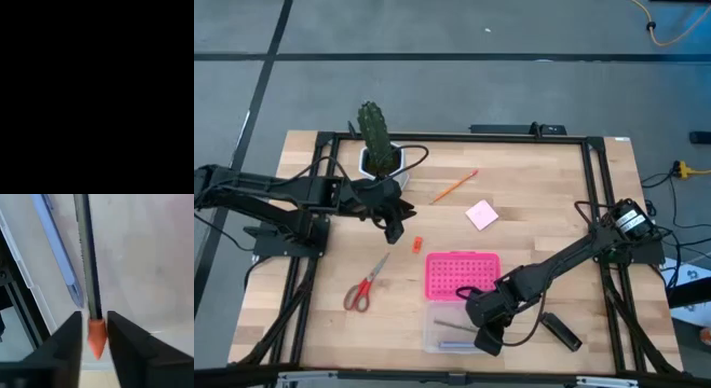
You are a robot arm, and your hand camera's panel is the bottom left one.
In this image, is the blue pen at column 53, row 240 less than 7 inches from the tips of the fingers?
Yep
To point directly at the grey pen at column 85, row 252, which way does the arm need to shift in the wrist camera view, upward or downward?
Up
